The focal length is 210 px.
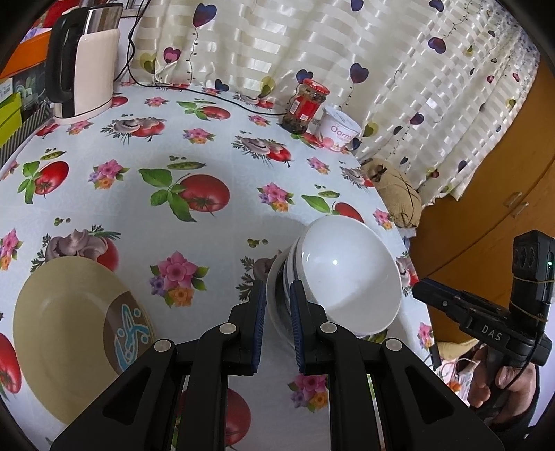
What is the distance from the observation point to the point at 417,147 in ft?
2.37

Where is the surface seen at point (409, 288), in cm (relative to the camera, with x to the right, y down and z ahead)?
(24.2, 10.0, 32.5)

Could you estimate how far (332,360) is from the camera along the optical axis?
64 millimetres

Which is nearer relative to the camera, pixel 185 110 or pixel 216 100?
pixel 185 110

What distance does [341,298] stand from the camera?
181mm

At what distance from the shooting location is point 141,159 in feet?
0.81

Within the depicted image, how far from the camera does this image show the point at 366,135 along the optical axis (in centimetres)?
64.0

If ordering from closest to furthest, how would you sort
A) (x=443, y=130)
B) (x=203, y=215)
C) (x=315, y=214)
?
1. (x=203, y=215)
2. (x=315, y=214)
3. (x=443, y=130)

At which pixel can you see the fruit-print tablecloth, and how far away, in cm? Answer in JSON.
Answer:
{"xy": [138, 194], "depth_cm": 21.6}

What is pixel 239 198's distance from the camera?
279 mm

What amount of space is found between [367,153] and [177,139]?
647mm

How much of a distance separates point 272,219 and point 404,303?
10.21 inches

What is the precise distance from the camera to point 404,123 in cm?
55.5

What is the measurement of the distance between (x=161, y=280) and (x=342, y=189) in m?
0.36

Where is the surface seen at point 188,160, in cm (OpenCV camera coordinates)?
(-12.7, -10.5, 28.0)

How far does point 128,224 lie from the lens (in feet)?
0.63

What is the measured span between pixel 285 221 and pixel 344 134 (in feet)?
1.05

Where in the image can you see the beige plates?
[66,323]

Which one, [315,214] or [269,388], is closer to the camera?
[269,388]
